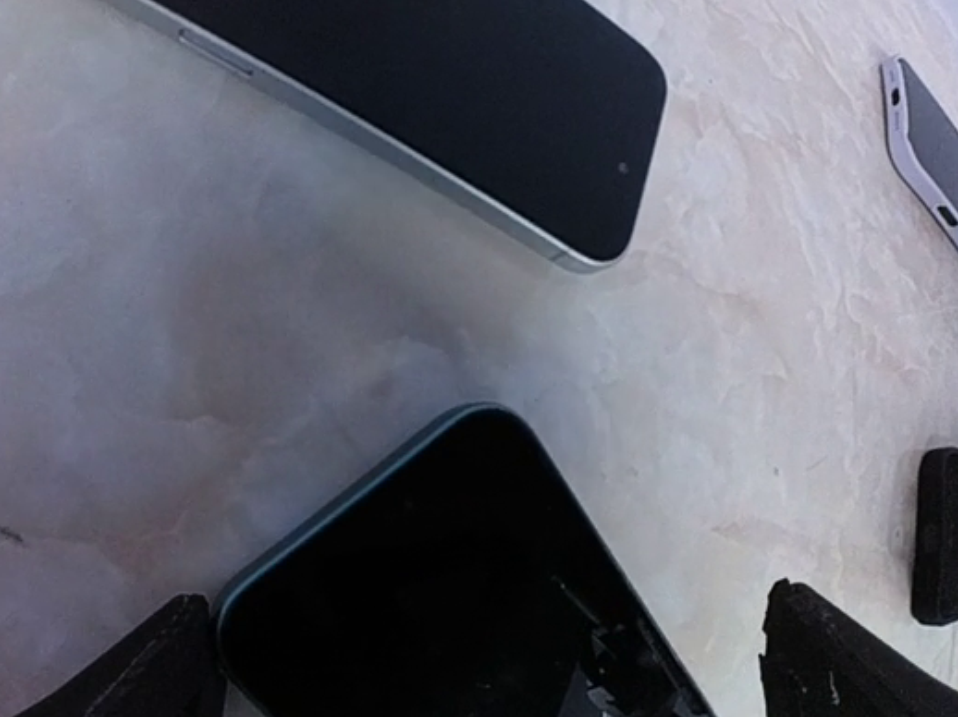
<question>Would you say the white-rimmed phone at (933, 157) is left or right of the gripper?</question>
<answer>right</answer>
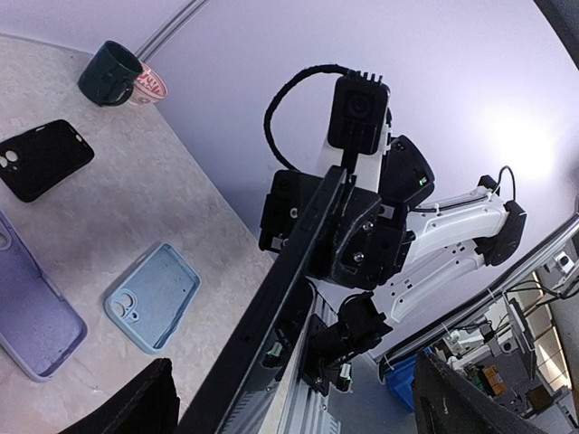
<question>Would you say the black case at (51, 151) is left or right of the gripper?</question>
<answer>left</answer>
